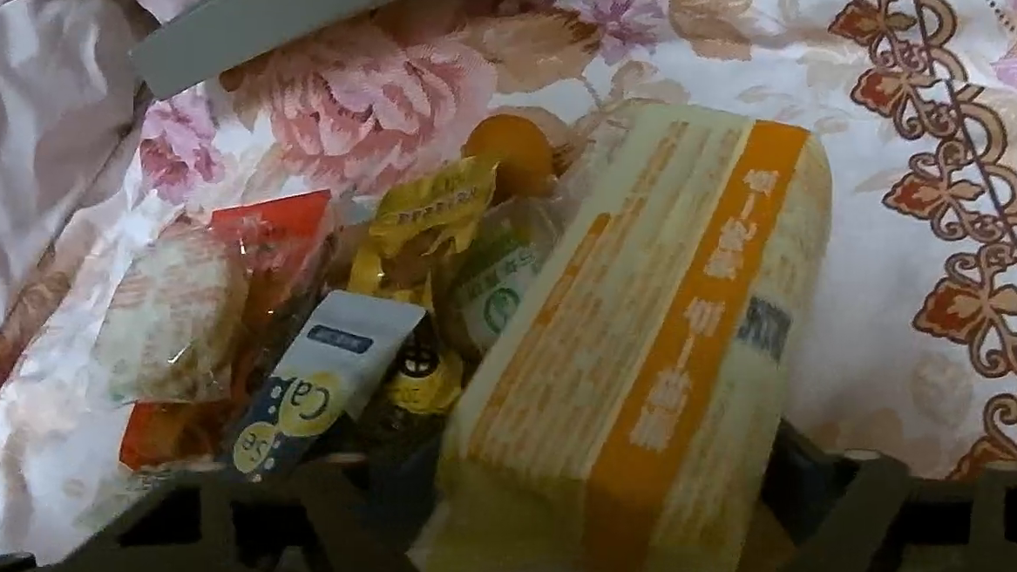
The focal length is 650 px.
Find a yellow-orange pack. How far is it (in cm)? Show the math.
Location: (647, 330)
Opposite edges: (506, 329), (787, 399)
Size in the image = √((787 − 506)² + (399 − 329)²) = 290 px
Real size ≈ 5.4 cm
Depth = focal length × real size ÷ size in the image = 650 × 5.4 ÷ 290 = 12.1 cm
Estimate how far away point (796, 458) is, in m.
0.102
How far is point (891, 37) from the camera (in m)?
0.201
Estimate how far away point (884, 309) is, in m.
0.154
